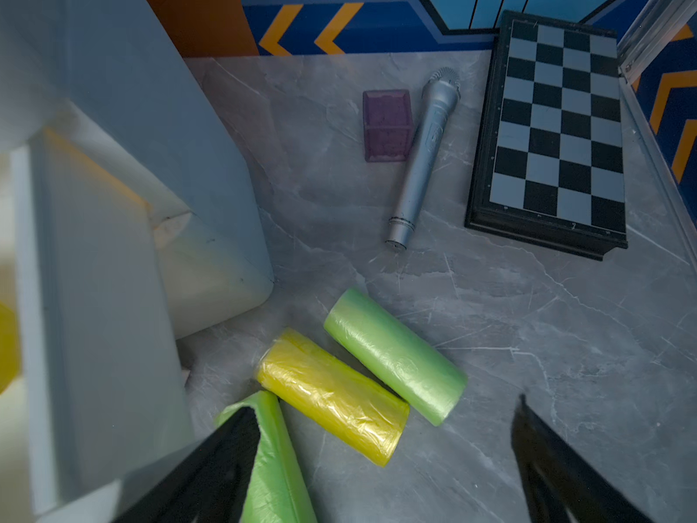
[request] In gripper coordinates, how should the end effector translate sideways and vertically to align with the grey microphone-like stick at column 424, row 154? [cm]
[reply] It's 4.7 cm to the right and 3.4 cm up in the gripper's frame.
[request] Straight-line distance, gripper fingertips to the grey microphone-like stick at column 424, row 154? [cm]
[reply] Close to 29.6 cm.
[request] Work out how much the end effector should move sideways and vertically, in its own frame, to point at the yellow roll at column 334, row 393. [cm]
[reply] To line the gripper up with the yellow roll at column 334, row 393 in its own frame, it should move 4.1 cm to the left and 11.6 cm down.
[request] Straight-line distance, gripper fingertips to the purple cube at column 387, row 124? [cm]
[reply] Close to 29.8 cm.
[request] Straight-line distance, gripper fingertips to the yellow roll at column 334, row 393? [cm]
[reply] Close to 16.2 cm.
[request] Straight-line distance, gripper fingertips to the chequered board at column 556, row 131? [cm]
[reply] Close to 37.6 cm.
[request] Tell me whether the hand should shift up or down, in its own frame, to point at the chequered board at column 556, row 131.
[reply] In the gripper's own frame, pointing straight at the chequered board at column 556, row 131 requires the gripper to move up.
